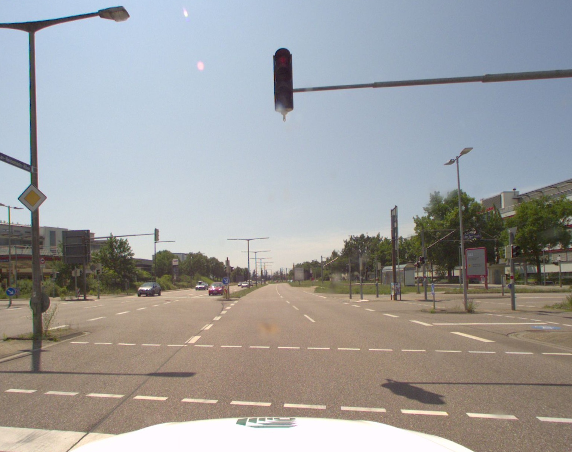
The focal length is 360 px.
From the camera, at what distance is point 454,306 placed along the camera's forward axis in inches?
774

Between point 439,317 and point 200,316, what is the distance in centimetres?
1013

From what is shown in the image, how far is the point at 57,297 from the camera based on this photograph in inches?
1721

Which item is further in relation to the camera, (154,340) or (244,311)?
(244,311)

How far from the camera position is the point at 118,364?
6362 mm

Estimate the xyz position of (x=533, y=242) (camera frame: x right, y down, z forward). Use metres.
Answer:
(30.17, 2.28, 47.07)

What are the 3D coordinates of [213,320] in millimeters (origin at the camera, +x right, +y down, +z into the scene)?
(-3008, 3794, 14227)

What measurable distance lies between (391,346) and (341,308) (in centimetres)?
1143

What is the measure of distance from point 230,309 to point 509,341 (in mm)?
13713

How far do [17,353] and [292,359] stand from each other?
6.22m

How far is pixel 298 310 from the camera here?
18.9 metres

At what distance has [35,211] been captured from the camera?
988 cm

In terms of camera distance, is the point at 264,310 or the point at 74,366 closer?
the point at 74,366

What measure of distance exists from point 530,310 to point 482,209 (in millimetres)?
52109

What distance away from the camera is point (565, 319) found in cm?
1295

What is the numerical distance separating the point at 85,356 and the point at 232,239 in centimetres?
5669

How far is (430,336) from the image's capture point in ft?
31.7

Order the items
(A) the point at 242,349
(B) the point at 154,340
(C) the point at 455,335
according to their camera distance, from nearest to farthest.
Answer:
(A) the point at 242,349, (B) the point at 154,340, (C) the point at 455,335

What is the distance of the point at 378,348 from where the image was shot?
7.89 meters

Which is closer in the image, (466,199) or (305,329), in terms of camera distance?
(305,329)

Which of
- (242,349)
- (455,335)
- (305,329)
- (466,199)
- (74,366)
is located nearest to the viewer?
(74,366)

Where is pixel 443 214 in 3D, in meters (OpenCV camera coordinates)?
(26.18, -1.47, 63.92)

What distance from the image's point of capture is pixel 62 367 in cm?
614
